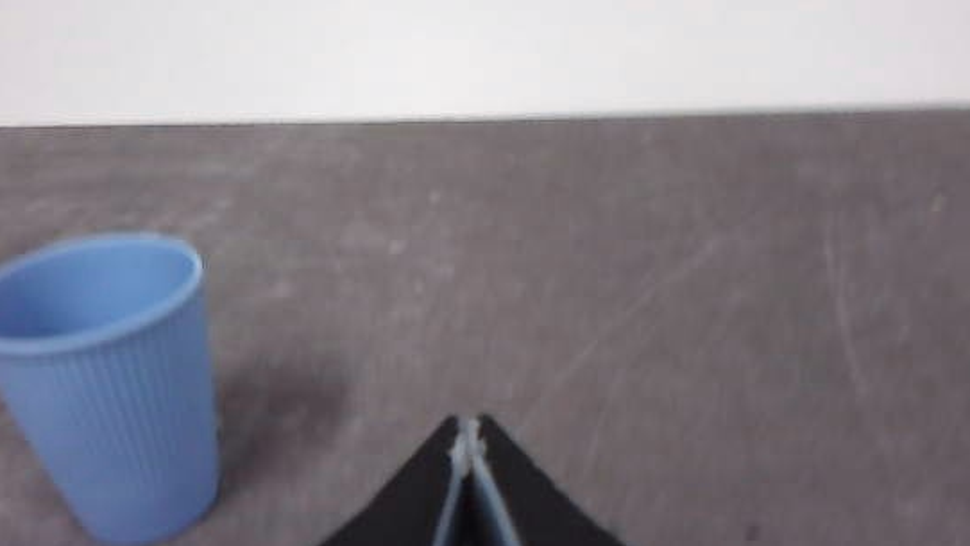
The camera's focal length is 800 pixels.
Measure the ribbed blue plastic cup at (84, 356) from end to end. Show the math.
Real size ≈ 11.6 cm
Endpoints: (74, 241), (102, 542)
Apparent size = sqrt((102 - 74)^2 + (542 - 241)^2) = 302 px
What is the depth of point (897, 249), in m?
0.494
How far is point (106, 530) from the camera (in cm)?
30.6
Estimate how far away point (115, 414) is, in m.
0.271
